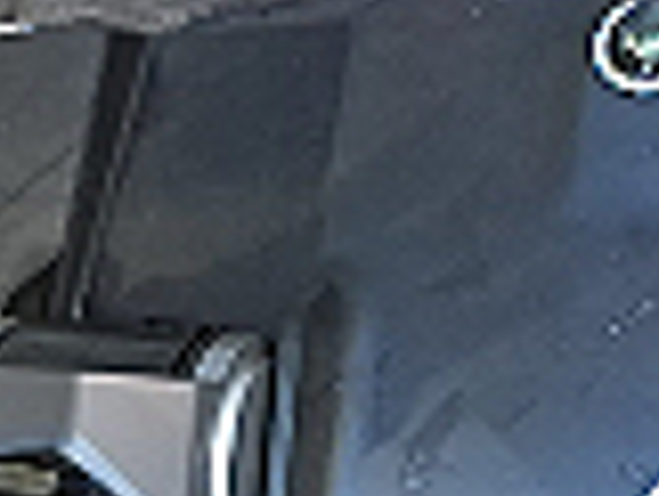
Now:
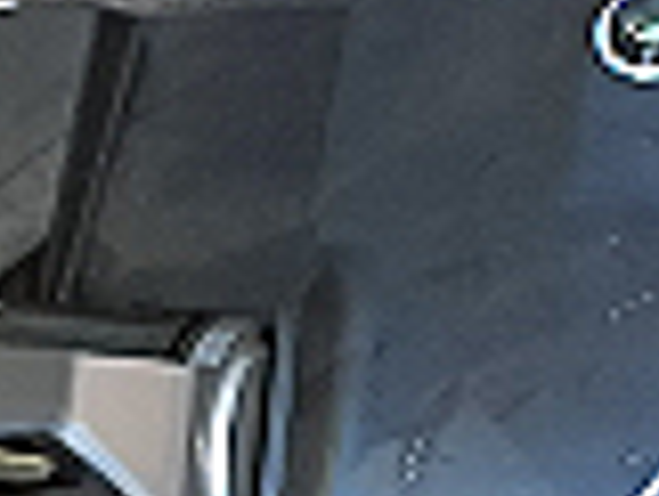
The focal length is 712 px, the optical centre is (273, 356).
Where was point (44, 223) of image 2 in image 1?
[57, 239]
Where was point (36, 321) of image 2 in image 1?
[48, 337]
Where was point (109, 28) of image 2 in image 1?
[118, 48]
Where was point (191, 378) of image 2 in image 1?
[194, 393]
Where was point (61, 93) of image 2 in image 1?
[72, 113]
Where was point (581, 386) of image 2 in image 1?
[582, 396]
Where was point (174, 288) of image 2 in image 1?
[183, 302]
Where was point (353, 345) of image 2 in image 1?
[357, 357]
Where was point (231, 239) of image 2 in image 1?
[238, 253]
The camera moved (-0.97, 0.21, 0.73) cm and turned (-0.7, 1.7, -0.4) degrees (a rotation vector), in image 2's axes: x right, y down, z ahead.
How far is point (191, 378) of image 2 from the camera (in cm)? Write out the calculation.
Same point in image 1: (194, 393)
Lens distortion: small
Without the rotation = (194, 393) rotated by (0.7, -1.7, 0.4) degrees = (172, 384)
Disparity in x = 172 - 191 = -19 px
Pixels from centre = 172 - 273 = -101 px
Depth = (focal length × move right - pixels from centre × move ahead) / disparity = (712 × (-0.97) - (-101) × 0.73) / (-19) = (-690.64 - (-73.73)) / (-19) = -616.91 / (-19) = 32.5 cm
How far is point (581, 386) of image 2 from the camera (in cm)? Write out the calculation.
Same point in image 1: (582, 396)
Lens distortion: small
Without the rotation = (582, 396) rotated by (0.7, -1.7, 0.4) degrees = (557, 389)
Disparity in x = 557 - 581 = -24 px
Pixels from centre = 557 - 273 = 284 px
Depth = (focal length × move right - pixels from centre × move ahead) / disparity = (712 × (-0.97) - 284 × 0.73) / (-24) = (-690.64 - 207.32) / (-24) = -897.96 / (-24) = 37.4 cm
